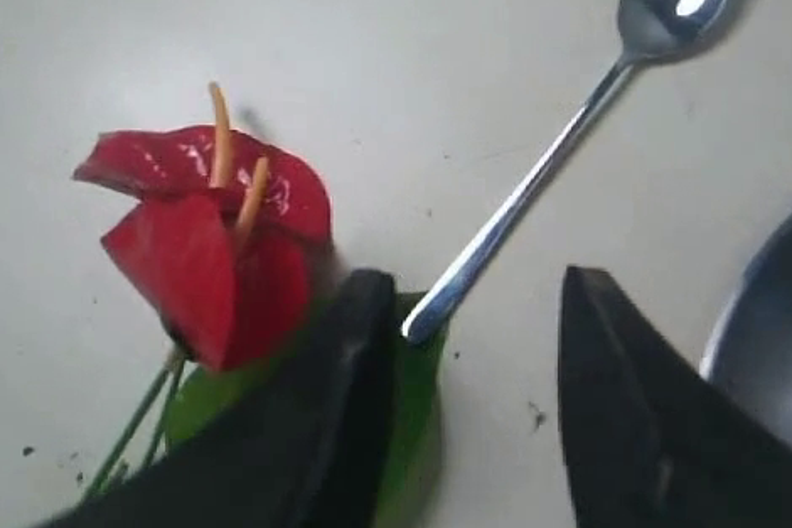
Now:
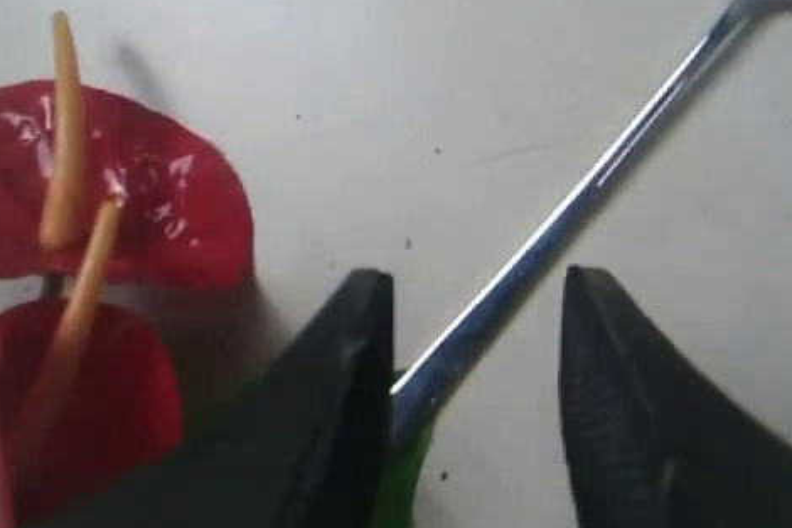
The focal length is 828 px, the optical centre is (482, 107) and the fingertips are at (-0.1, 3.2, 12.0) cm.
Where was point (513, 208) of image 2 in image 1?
[495, 187]
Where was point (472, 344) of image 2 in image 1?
[472, 271]
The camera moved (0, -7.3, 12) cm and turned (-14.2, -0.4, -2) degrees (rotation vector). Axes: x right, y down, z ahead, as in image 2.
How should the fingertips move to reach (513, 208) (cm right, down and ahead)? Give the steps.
In image 1: (495, 187)
Lens distortion: small
With the camera's turn undone = (495, 187) rotated by (14.2, 0.4, 2) degrees = (502, -19)
Disparity in y = -19 - 208 = -227 px
Pixels from centre = -19 - 107 = -126 px
Depth = (focal length × move down - pixels from centre × move ahead) / disparity = (828 × (-7.3) - (-126) × 12) / (-227) = (-6044.4 - (-1512)) / (-227) = -4532.4 / (-227) = 20.0 cm
Right of the camera = (x - centre x) × depth / focal length = (513 - 482) × 20.0 / 828 = 0.7 cm
Down from the camera = (y - centre y) × depth / focal length = (208 - 107) × 20.0 / 828 = 2.4 cm
Offset = (right, down, depth) - fingertips = (0.7, 2.4, 20.0) - (-0.1, 3.2, 12.0) = (0.8, -0.8, 8.0) cm
Would closing now pinch that exact spot? no
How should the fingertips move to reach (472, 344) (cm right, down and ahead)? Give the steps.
In image 1: (472, 271)
Lens distortion: small
With the camera's turn undone = (472, 271) rotated by (14.2, 0.4, 2) degrees = (476, 63)
Disparity in y = 63 - 344 = -281 px
Pixels from centre = 63 - 107 = -44 px
Depth = (focal length × move down - pixels from centre × move ahead) / disparity = (828 × (-7.3) - (-44) × 12) / (-281) = (-6044.4 - (-528)) / (-281) = -5516.4 / (-281) = 19.6 cm
Right of the camera = (x - centre x) × depth / focal length = (472 - 482) × 19.6 / 828 = -0.2 cm
Down from the camera = (y - centre y) × depth / focal length = (344 - 107) × 19.6 / 828 = 5.6 cm
Offset = (right, down, depth) - fingertips = (-0.2, 5.6, 19.6) - (-0.1, 3.2, 12.0) = (-0.1, 2.4, 7.6) cm
Would closing now pinch that exact spot? no
